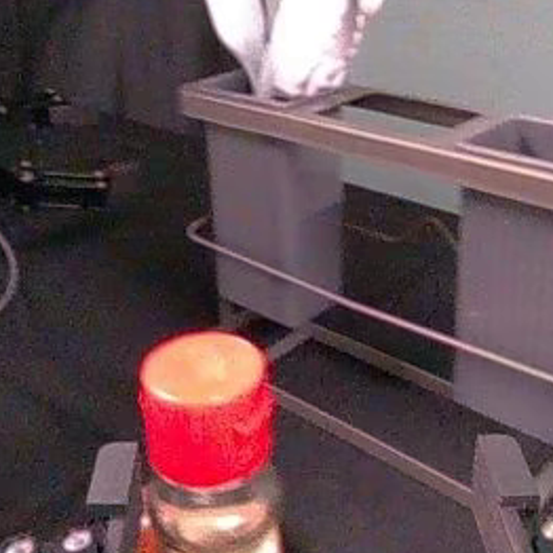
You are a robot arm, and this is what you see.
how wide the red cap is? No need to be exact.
3 cm
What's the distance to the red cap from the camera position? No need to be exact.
18 cm
